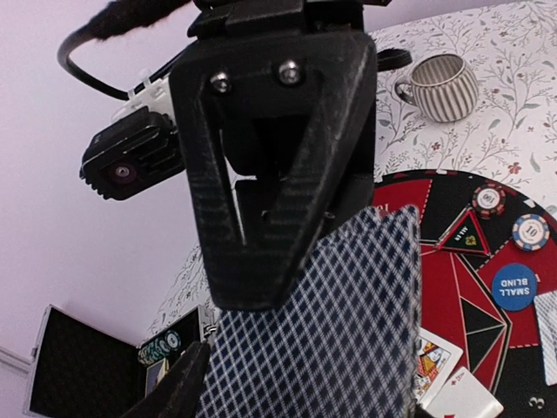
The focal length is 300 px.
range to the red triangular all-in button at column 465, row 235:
27.8 cm
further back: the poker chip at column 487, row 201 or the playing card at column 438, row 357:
the poker chip
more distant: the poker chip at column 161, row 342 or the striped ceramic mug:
the poker chip
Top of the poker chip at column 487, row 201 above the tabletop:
1.6 cm
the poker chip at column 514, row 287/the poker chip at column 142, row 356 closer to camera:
the poker chip at column 514, row 287
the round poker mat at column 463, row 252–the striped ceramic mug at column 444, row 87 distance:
21.4 cm
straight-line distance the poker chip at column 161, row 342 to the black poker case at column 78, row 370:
16.7 cm
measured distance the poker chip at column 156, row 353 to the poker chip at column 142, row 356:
4.1 cm
